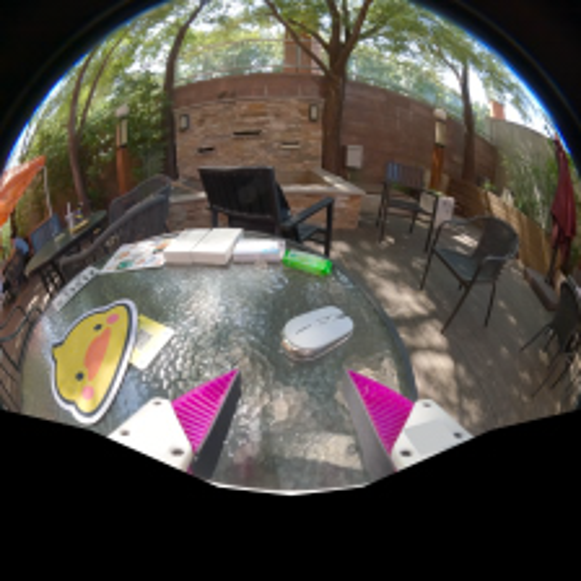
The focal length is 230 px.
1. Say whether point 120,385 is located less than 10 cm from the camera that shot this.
no
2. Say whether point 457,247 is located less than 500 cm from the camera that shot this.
yes
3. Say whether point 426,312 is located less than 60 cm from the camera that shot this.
no
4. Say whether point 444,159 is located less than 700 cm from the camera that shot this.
yes
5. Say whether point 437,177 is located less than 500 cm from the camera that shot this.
yes
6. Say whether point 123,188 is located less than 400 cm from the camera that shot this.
yes
